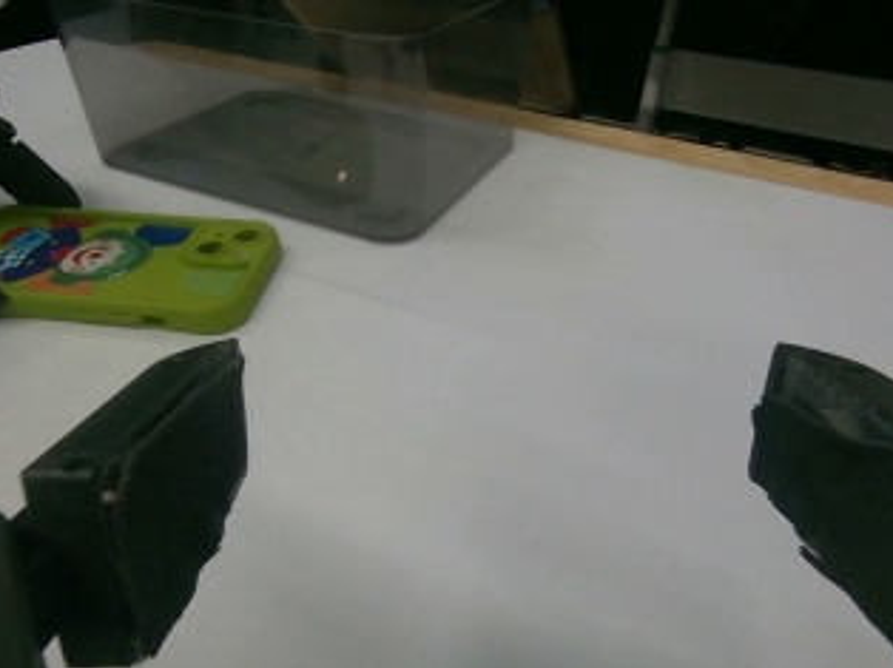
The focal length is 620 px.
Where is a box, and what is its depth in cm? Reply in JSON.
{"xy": [311, 106], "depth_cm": 28.6}
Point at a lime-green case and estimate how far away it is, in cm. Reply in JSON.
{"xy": [83, 265], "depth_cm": 27.4}
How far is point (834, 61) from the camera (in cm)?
152.3
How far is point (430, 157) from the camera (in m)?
0.301
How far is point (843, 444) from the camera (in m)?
0.075
